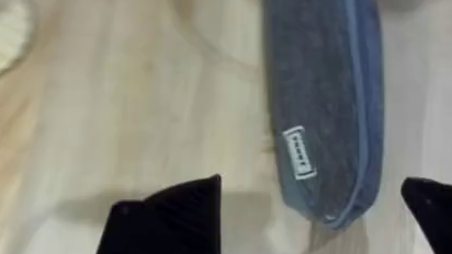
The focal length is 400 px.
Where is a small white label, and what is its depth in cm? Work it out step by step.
Position in the image: (305, 172)
Edge pixels: (292, 128), (307, 178)
Size in pixels = sqrt((307 - 292)^2 + (178 - 128)^2) = 52 px
Actual size ≈ 4.1 cm
Distance = focal length * actual size / size in pixels = 400 * 4.1 / 52 = 31.5 cm
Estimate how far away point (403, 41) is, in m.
0.353
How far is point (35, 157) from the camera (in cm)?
31.7
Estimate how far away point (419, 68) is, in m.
0.350
